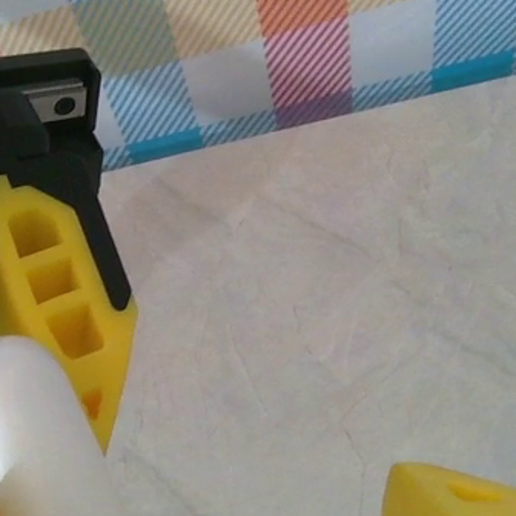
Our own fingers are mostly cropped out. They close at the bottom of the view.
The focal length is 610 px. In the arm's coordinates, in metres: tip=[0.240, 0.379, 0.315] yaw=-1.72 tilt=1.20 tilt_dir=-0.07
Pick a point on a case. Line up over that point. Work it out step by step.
Case: at (48, 499)
Going straight down, the gripper lands: below the image
Gap right in the image ≈ -0.021 m
Gap up in the image ≈ 0.001 m
Image right, in the arm's axes = (cos(yaw), sin(yaw)) = (cos(-1.72), sin(-1.72)) = (-0.149, -0.989)
Image up, in the arm's axes = (-sin(yaw), cos(yaw)) = (0.989, -0.149)
Move = gap right × image right + gap up × image up = -0.021 × (-0.149, -0.989) + 0.001 × (0.989, -0.149) = (0.004, 0.021) m
Goal = tip + move = (0.240, 0.379) + (0.004, 0.021) = (0.244, 0.400) m
Length of the move = √(0.004² + 0.021²) = 0.021 m
Lined up before the move (within 0.02 m)? 0.021 ≥ 0.02, so no
